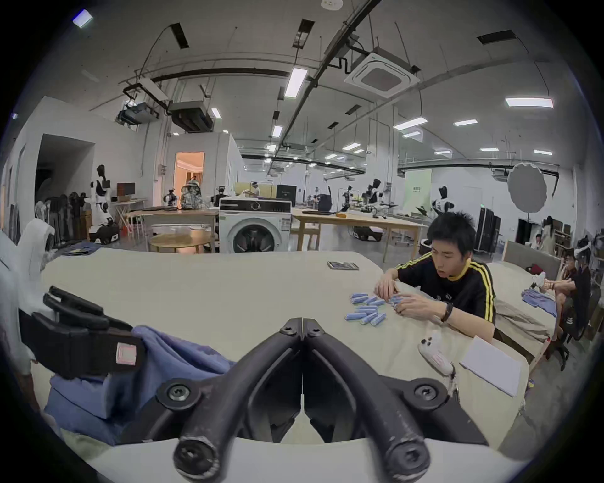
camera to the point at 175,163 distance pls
about 485.2 centimeters

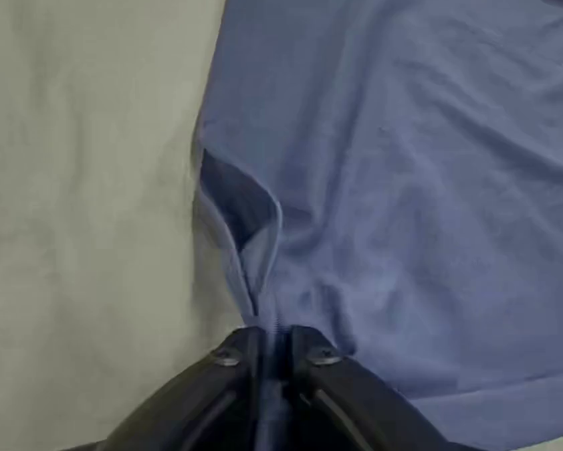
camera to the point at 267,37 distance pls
about 23.8 centimeters

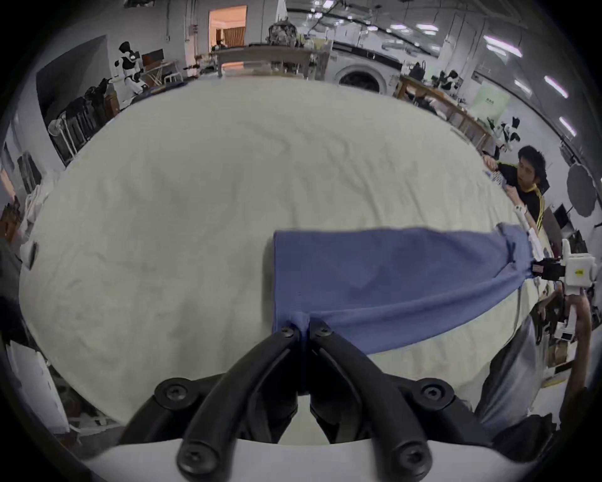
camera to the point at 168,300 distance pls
about 12.7 centimeters

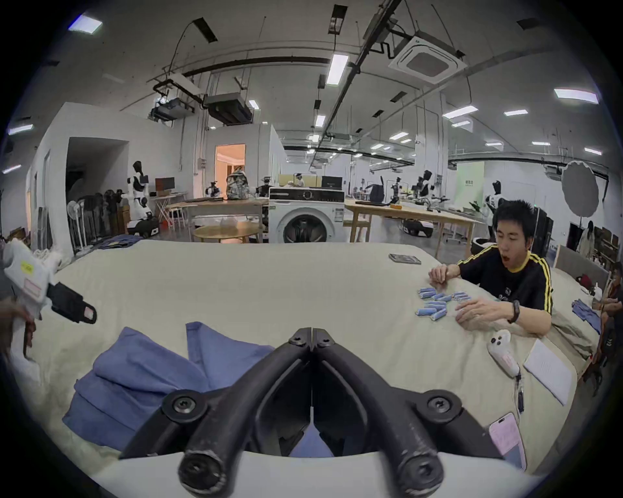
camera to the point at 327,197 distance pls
about 136.7 centimeters

